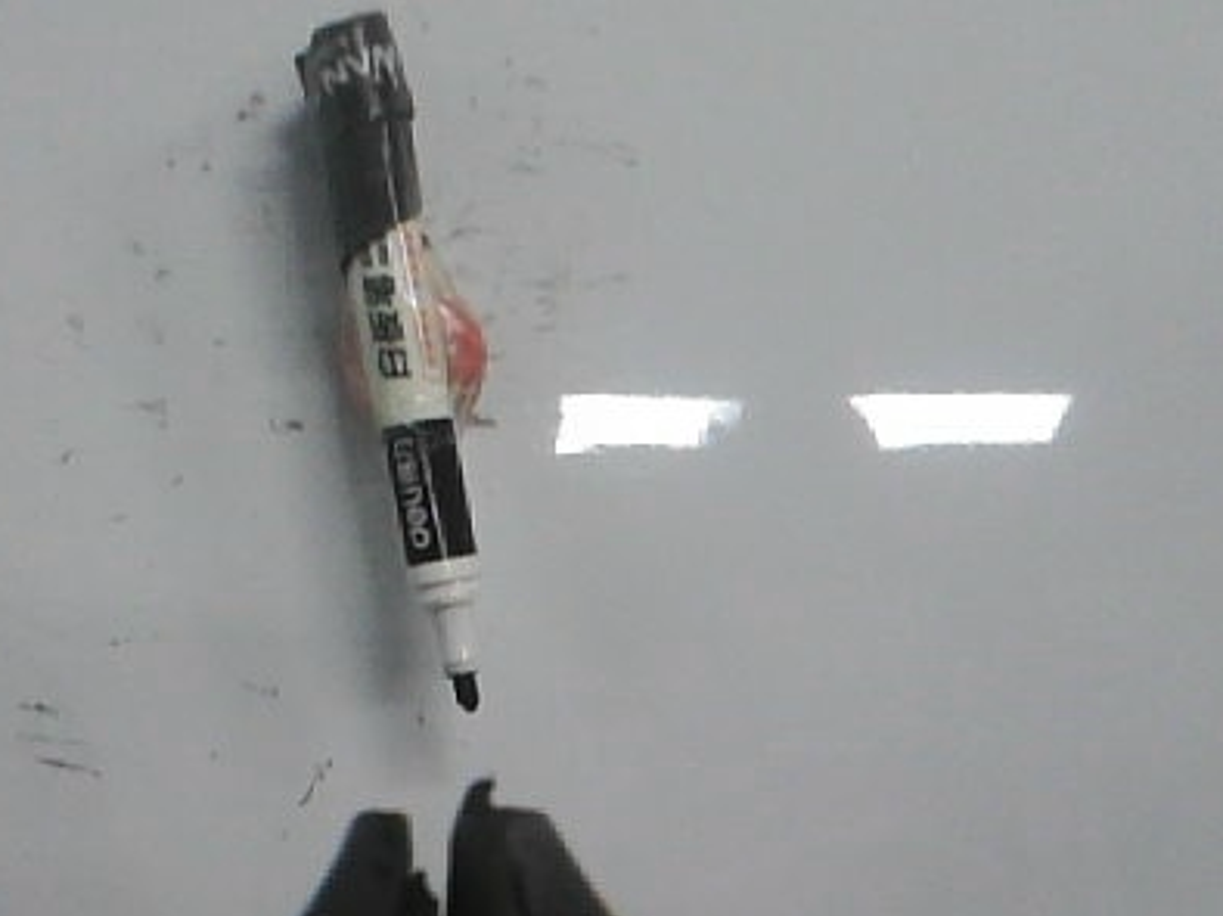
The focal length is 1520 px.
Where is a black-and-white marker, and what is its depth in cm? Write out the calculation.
Pixel: (408, 355)
Edge pixels: (342, 21), (477, 681)
Apparent size = sqrt((477 - 342)^2 + (681 - 21)^2) = 674 px
Actual size: about 13.0 cm
Distance from the camera = focal length * actual size / apparent size = 1520 * 13.0 / 674 = 29.3 cm
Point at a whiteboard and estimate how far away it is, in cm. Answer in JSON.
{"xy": [1016, 830], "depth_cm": 32.0}
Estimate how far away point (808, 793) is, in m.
0.320
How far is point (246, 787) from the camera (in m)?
0.320
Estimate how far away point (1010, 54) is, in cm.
31.6
